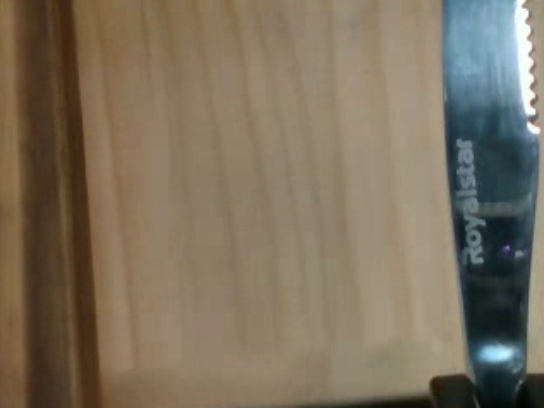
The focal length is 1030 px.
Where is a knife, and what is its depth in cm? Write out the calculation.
Location: (488, 30)
Edge pixels: (447, 159), (537, 155)
Span in the image = √((537 − 447)² + (159 − 155)²) = 90 px
Real span ≈ 1.6 cm
Depth = focal length × real span / span in the image = 1030 × 1.6 / 90 = 18.3 cm
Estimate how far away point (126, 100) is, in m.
0.397
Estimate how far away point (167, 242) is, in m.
0.390
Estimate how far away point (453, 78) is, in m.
0.178
